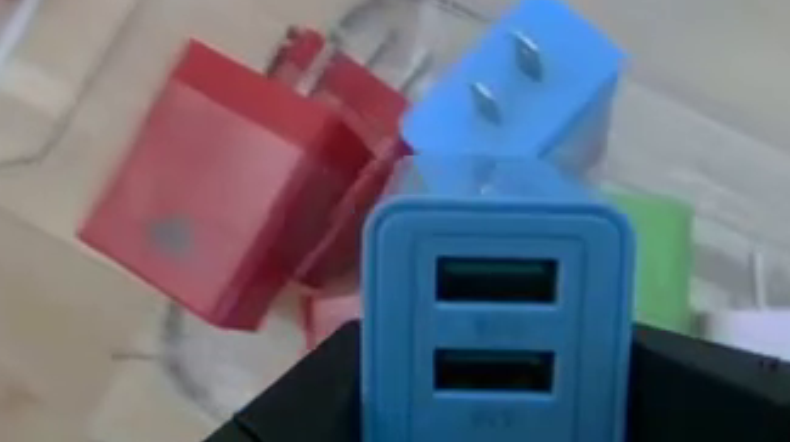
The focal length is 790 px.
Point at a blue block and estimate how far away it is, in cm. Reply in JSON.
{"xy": [497, 246], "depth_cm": 7.9}
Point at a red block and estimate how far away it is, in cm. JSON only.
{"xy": [244, 163], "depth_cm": 18.2}
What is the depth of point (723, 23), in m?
0.22
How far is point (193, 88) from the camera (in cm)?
18.7
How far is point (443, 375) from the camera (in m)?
0.08
